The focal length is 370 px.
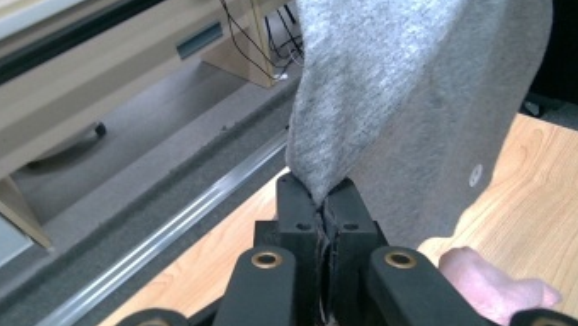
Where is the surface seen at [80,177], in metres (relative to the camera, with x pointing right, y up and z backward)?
(-0.889, -0.061, -1.532)

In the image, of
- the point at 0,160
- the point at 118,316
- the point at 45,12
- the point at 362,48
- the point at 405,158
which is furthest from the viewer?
the point at 0,160

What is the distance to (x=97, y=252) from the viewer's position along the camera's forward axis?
124.2 cm

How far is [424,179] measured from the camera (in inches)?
6.55

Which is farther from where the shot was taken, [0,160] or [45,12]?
[0,160]

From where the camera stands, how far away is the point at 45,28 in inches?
39.97

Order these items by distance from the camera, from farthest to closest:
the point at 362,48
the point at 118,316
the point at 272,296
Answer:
the point at 118,316, the point at 362,48, the point at 272,296

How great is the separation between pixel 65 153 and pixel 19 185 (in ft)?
0.759

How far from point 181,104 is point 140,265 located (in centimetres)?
86.9

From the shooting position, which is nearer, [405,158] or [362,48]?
[362,48]

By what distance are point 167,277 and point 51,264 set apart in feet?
3.472

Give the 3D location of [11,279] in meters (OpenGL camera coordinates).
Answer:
(-0.958, -0.401, -1.206)

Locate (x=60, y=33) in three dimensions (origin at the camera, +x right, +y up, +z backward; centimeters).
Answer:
(-49.3, 28.0, -78.4)

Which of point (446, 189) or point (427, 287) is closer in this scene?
point (427, 287)

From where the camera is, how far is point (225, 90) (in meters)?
1.804

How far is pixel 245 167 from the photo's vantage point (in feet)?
4.637

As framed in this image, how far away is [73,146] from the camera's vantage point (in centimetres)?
169.5

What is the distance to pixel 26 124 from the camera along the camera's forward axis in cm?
110.6

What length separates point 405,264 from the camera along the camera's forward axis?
0.072 meters

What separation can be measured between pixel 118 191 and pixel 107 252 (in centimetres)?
28.4

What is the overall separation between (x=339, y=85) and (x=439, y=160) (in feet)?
0.307

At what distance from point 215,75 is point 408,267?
6.416 ft

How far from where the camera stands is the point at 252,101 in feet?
5.598
